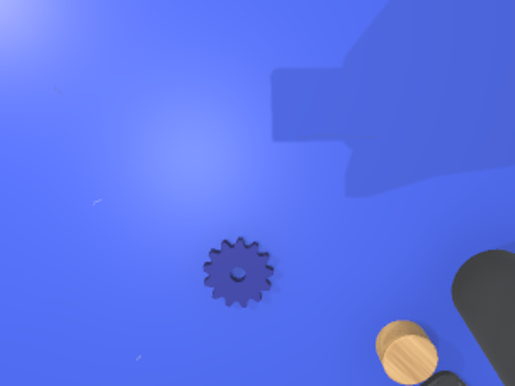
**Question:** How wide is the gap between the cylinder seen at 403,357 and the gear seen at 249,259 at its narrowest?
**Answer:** 7.1 centimetres

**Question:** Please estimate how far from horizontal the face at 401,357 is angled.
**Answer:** 0°

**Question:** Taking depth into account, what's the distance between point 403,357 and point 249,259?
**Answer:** 10.1 centimetres

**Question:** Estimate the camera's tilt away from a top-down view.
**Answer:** 11°

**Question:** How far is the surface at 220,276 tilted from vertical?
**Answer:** 90°

